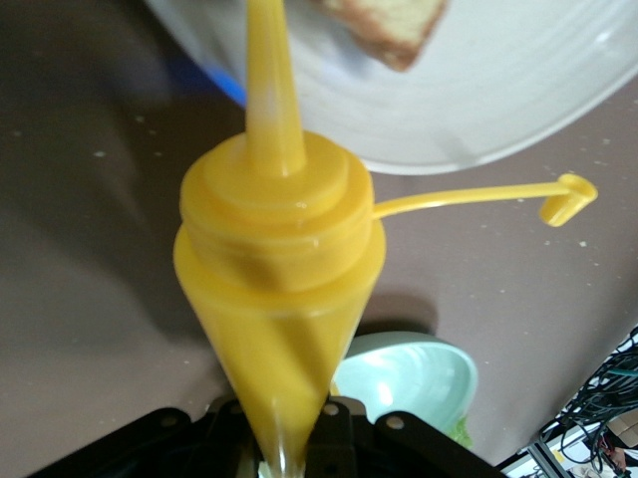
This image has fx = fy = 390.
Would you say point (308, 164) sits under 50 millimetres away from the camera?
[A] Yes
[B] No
B
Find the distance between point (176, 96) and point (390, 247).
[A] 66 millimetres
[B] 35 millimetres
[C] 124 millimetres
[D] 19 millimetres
C
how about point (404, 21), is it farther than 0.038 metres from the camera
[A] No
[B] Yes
B
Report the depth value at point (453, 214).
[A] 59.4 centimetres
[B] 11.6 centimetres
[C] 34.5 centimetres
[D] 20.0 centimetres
D
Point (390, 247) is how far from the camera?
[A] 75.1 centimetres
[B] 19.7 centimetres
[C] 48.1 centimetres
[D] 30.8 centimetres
B
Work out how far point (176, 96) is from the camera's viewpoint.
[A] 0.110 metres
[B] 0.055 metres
A
